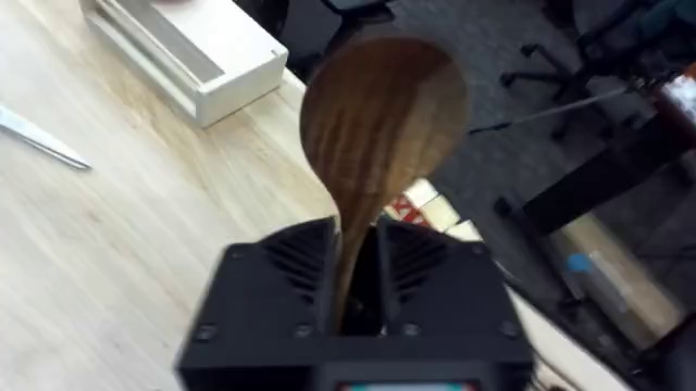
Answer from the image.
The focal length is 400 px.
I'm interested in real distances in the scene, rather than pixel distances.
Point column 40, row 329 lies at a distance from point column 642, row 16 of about 2.27 meters.
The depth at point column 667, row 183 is 2.23 meters.
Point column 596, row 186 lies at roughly 1.31 meters from the camera.
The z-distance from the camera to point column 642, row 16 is 1.75 meters.
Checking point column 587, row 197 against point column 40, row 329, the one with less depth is point column 40, row 329.
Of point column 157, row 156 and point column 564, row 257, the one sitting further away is point column 564, row 257.
